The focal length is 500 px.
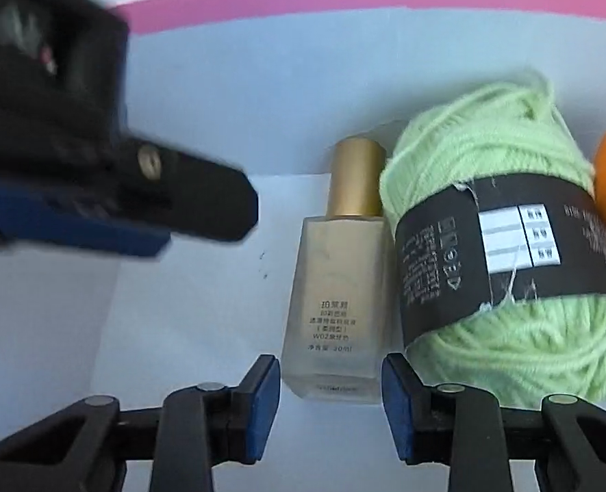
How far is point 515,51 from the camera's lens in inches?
6.47

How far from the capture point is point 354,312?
6.72 inches

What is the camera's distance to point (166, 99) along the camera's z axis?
207 mm

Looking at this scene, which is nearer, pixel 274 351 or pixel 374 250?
pixel 374 250

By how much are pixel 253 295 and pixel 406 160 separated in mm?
91

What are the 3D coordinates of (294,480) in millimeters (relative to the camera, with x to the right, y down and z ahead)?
(-4, 88, 177)

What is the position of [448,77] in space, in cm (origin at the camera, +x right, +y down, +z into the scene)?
(5.5, -6.4, 18.1)

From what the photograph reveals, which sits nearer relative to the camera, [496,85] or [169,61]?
[496,85]

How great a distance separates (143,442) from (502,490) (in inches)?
2.47

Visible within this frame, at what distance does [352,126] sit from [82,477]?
18.0cm

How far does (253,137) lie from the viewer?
0.226m

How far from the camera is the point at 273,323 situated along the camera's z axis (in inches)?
8.26

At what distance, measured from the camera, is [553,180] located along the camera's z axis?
14.0cm

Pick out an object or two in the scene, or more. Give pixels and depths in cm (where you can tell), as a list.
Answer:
- green yarn skein [507, 341]: 12.5 cm
- black paper band [507, 252]

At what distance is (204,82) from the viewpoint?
198 millimetres

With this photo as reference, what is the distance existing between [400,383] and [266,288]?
115 millimetres

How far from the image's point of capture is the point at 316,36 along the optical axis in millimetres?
173
